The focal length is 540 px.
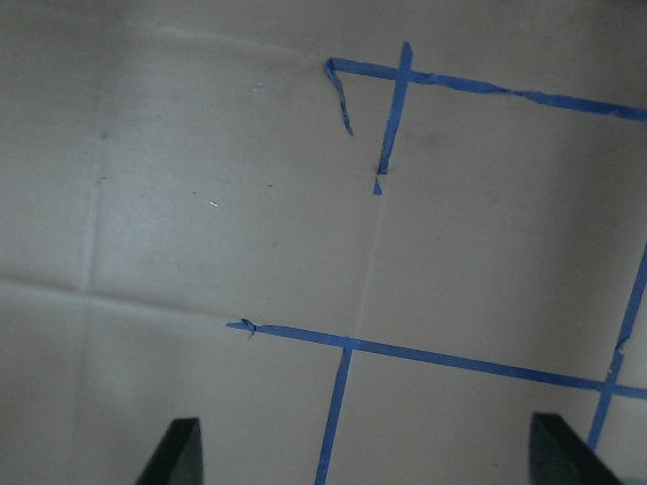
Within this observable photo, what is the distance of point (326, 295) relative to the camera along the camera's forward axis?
1.601 feet

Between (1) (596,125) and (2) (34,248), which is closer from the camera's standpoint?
(1) (596,125)

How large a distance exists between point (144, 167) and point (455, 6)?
0.295 metres

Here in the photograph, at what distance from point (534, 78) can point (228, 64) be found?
10.00 inches

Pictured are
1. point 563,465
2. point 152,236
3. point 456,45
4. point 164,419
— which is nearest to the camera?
point 563,465

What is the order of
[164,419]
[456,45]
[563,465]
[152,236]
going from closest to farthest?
[563,465] < [456,45] < [152,236] < [164,419]

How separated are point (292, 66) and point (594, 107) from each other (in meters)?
0.253

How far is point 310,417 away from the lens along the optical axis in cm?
51.3

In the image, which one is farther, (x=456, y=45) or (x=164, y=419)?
(x=164, y=419)

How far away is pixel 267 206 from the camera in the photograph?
1.555ft

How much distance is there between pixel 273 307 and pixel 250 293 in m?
0.025

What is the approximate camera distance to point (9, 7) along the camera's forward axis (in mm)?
449

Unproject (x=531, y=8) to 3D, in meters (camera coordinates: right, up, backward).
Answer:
(0.168, 0.189, -0.431)

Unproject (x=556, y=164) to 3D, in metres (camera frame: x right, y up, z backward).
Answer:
(0.197, 0.066, -0.456)

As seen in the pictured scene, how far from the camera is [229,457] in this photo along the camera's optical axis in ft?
1.723

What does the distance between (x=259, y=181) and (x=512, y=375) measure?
290 millimetres

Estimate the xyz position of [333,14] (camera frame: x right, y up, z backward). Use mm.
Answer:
(9, 187, -439)

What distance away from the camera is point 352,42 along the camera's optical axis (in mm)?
443

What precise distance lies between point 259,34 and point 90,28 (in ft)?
0.470

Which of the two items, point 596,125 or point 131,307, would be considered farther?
point 131,307

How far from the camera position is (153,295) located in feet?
1.625

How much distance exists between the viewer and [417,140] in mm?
457

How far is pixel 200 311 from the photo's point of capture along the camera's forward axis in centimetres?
49.7
